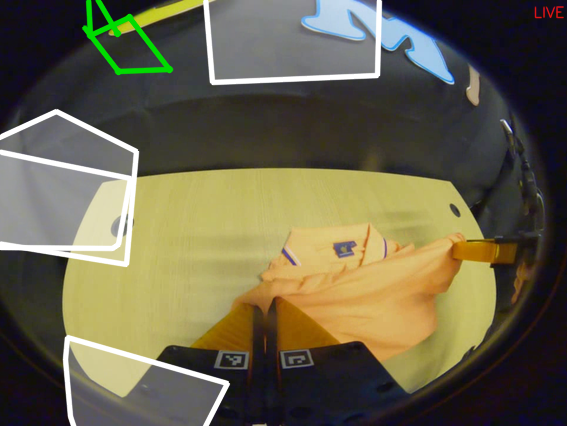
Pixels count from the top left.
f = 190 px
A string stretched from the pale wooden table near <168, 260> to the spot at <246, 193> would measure 21.7 cm.
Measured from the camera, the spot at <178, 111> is 26.9 cm away.
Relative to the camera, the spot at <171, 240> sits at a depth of 30.3 cm.
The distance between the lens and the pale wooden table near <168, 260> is 27.7 cm.
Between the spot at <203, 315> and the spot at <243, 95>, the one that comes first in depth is the spot at <203, 315>.
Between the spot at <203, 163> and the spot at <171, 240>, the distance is 21.3 cm.
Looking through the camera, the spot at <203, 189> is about 38.6 cm away.
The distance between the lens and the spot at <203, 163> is 39.6 cm.
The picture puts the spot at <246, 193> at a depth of 38.9 cm.
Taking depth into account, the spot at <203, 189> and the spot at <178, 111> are 19.8 cm apart.
